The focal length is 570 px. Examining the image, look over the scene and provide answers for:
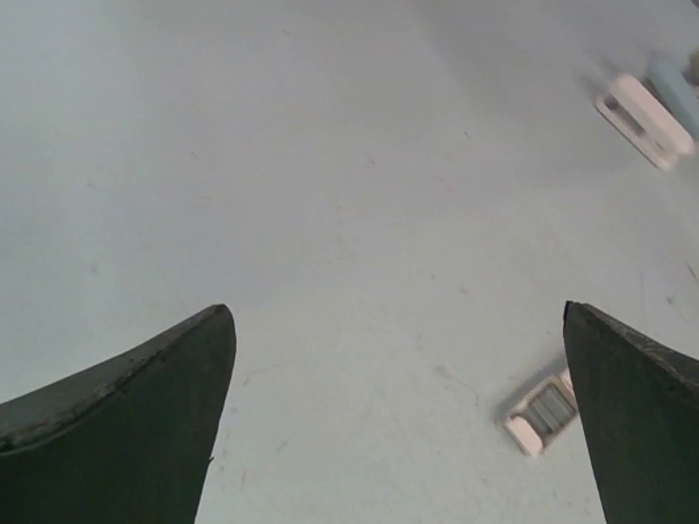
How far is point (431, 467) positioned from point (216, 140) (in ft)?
0.976

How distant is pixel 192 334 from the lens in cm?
12.5

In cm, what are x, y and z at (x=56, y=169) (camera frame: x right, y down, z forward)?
(-20.8, -6.6, 42.4)

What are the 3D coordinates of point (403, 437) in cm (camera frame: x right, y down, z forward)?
(3.7, 11.8, 38.3)

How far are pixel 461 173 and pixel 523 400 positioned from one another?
20.8cm

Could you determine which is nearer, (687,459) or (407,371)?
(687,459)

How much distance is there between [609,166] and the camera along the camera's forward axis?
55.0 cm

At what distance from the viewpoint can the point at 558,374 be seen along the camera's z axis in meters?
0.424

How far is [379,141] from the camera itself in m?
0.500

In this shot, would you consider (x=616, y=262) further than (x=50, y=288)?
Yes

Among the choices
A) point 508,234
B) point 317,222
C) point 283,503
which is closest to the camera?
point 283,503

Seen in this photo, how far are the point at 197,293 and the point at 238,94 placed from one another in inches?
7.39

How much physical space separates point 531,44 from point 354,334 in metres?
0.413

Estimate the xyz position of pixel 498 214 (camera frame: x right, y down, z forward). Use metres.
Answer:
(0.132, -0.042, 0.490)

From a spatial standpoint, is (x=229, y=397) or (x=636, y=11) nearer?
(x=229, y=397)

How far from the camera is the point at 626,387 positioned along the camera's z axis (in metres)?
0.104

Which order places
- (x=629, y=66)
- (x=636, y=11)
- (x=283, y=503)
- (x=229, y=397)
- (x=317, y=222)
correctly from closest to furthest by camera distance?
(x=283, y=503)
(x=229, y=397)
(x=317, y=222)
(x=629, y=66)
(x=636, y=11)

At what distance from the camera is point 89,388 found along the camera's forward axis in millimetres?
95

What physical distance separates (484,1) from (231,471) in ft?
1.827

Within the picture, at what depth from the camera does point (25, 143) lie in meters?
0.429

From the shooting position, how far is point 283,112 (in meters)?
0.493

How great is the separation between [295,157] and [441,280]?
0.157 metres

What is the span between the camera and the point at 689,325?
0.476 meters
